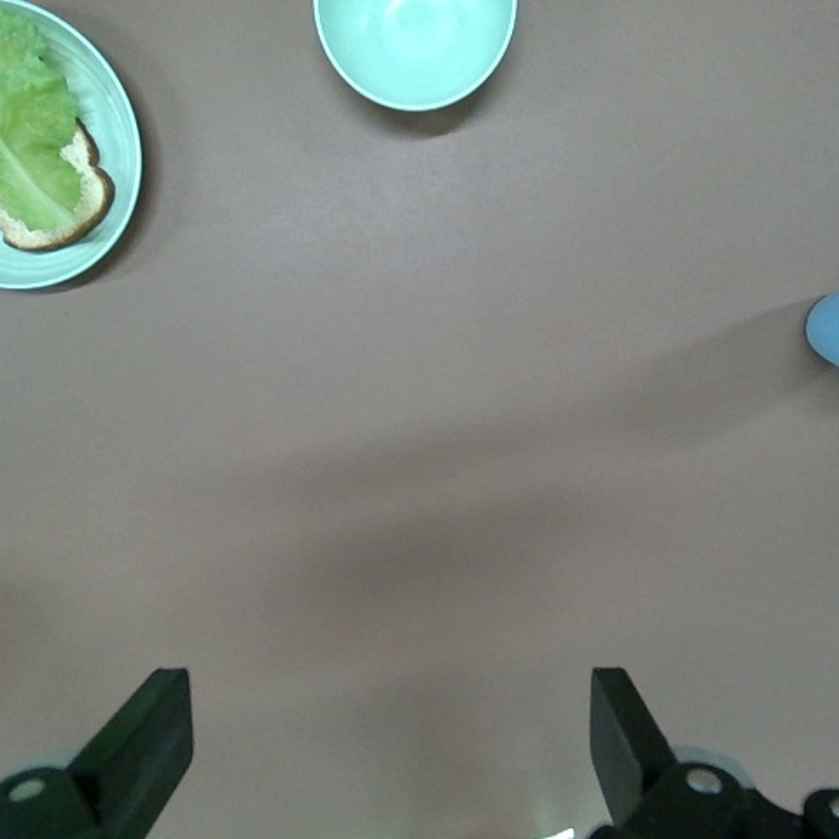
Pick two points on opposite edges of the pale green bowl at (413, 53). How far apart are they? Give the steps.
Actual span ≈ 11.8 cm
Edges: (329, 55), (502, 55)
Apparent span = 502 − 329 = 173 px
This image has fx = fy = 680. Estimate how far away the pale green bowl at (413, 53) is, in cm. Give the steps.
Depth = focal length × actual span / apparent span = 680 × 11.8 / 173 = 46.4 cm
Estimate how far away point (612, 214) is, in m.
0.525
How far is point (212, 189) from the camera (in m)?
0.514
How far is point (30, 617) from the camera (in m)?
0.582
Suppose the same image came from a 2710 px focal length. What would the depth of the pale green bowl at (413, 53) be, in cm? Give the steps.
Depth = focal length × actual span / apparent span = 2710 × 11.8 / 173 = 184.8 cm
